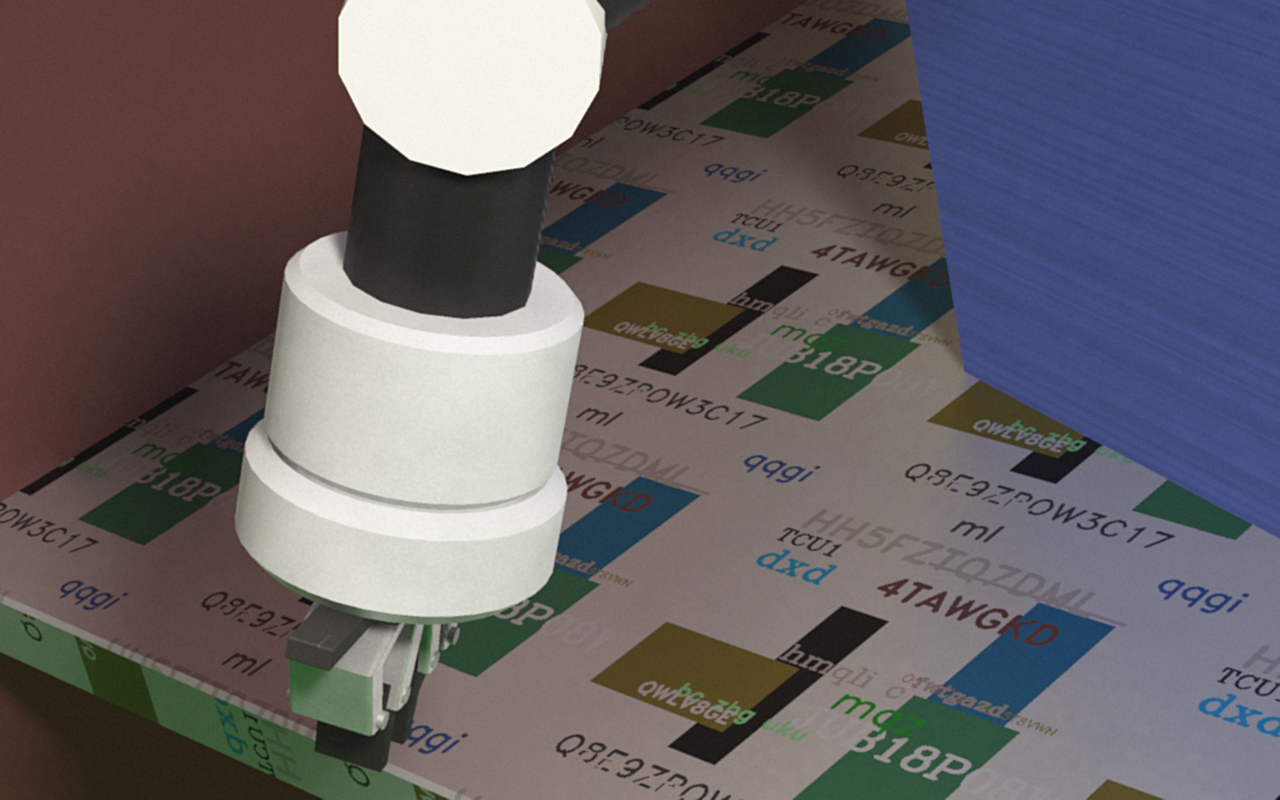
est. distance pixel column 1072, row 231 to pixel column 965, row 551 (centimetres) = 11.2
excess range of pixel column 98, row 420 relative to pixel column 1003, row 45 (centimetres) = 19.2
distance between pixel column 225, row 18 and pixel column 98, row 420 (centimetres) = 16.6
